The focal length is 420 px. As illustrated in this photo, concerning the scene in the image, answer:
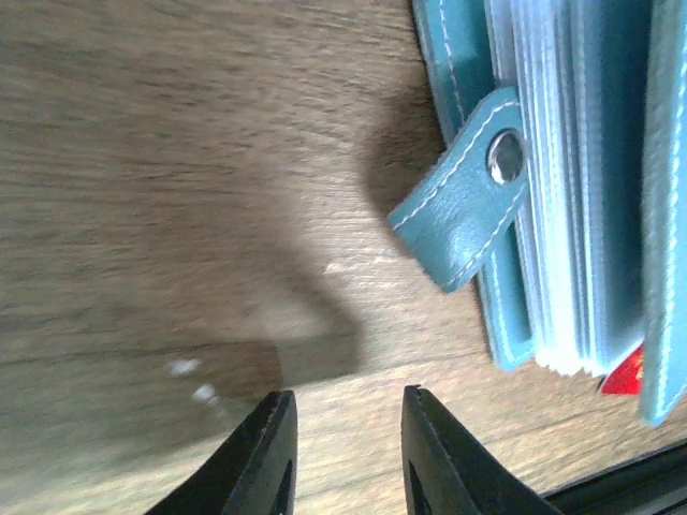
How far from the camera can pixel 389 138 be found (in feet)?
0.275

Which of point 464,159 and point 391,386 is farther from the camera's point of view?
point 391,386

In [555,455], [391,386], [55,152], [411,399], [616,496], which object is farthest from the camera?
[616,496]

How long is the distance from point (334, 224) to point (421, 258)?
19 mm

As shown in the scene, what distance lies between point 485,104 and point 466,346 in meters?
0.069

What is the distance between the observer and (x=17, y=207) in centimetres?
6.4

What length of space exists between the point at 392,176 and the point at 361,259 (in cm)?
1.9

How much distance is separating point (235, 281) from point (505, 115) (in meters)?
0.059

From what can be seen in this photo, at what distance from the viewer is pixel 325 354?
99 mm

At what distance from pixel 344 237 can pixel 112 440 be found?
0.209 feet

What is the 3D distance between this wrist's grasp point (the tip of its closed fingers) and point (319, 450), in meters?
0.024

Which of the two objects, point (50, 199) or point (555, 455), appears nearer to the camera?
point (50, 199)

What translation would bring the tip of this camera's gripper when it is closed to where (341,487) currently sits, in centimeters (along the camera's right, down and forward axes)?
(-0.2, 3.1, 2.6)

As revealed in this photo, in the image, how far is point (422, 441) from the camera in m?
0.079

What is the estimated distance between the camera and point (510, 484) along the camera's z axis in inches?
2.20

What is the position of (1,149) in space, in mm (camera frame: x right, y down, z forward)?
(-50, -16, 60)

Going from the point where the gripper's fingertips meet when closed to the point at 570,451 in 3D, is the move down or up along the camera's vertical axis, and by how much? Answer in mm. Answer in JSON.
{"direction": "down", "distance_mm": 43}

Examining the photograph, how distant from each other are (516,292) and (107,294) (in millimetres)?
91

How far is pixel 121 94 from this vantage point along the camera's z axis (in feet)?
0.209

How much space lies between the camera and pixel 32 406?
0.251 feet

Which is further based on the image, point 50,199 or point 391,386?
point 391,386

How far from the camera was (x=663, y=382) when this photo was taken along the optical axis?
0.290 feet

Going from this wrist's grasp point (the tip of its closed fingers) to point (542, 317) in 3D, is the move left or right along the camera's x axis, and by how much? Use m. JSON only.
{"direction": "right", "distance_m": 0.048}

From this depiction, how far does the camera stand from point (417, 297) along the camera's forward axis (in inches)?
4.07

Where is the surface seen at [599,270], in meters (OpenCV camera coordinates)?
(0.055, 0.002, 0.091)

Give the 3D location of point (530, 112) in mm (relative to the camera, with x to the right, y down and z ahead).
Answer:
(33, -27, 75)

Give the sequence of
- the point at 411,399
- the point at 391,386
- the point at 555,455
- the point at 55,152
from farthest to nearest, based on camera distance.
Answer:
1. the point at 555,455
2. the point at 391,386
3. the point at 411,399
4. the point at 55,152
